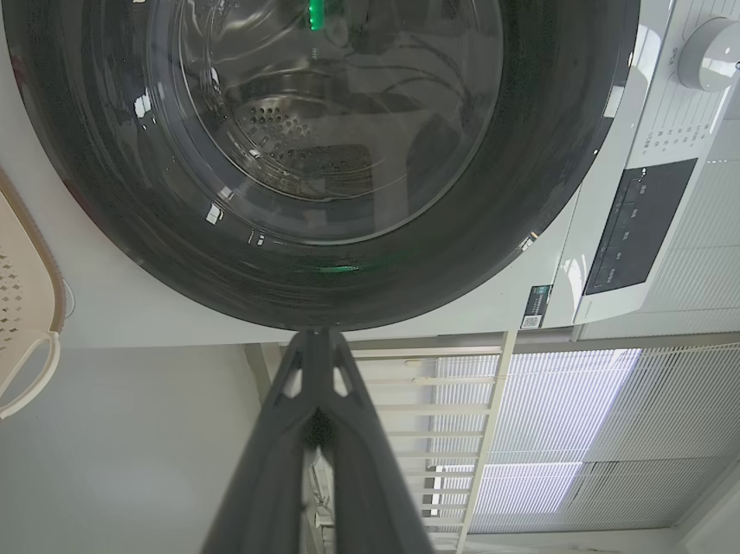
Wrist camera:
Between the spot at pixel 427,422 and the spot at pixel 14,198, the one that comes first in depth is the spot at pixel 14,198.
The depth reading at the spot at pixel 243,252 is 42.2 centimeters.
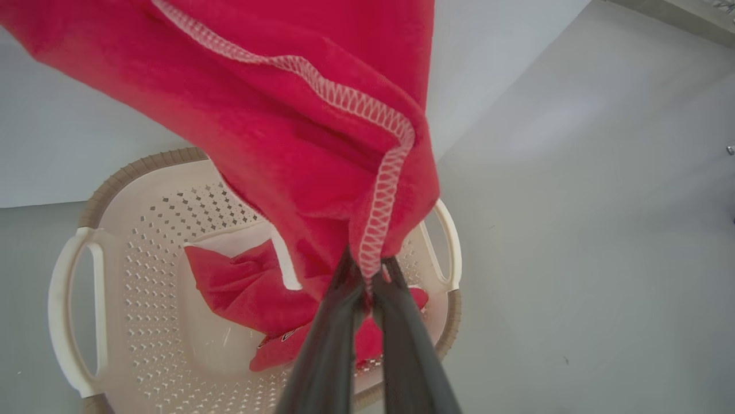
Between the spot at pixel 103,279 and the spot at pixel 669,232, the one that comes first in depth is the spot at pixel 103,279.
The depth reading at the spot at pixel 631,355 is 44.7 centimeters.
